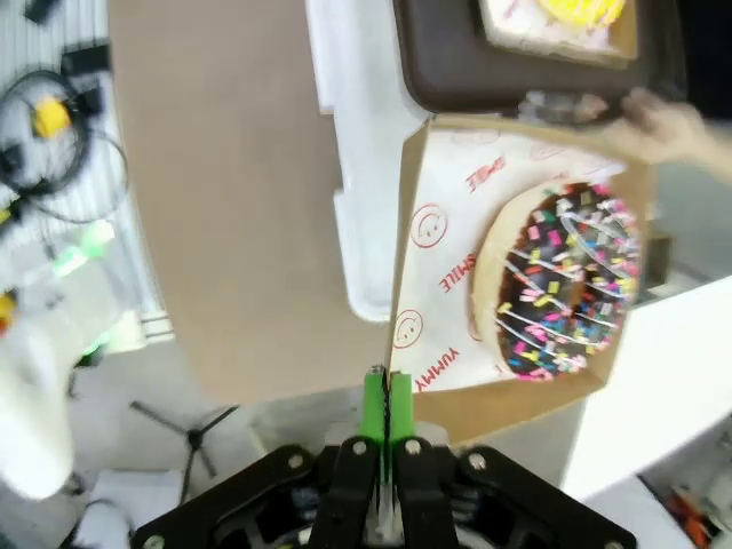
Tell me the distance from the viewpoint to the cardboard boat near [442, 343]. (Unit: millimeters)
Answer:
Approximately 185 millimeters
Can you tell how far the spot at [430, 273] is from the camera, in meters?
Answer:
Approximately 0.171 meters
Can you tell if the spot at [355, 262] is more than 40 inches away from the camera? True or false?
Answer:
False
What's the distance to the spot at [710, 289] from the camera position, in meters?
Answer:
Approximately 0.768 meters
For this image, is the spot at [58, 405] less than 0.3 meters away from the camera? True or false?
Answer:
False
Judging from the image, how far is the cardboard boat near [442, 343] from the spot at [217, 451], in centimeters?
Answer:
Approximately 180.5 centimeters
